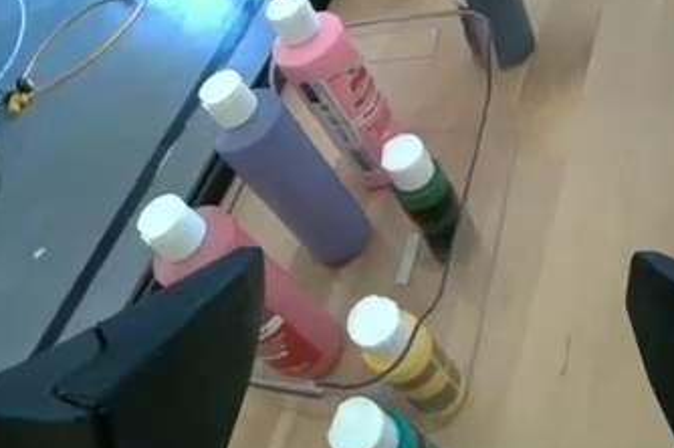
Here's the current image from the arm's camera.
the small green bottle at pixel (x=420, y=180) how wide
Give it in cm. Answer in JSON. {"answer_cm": 3.2}
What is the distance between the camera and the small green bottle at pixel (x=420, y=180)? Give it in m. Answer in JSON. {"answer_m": 0.376}
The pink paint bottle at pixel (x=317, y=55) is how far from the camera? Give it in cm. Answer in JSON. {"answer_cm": 40.5}
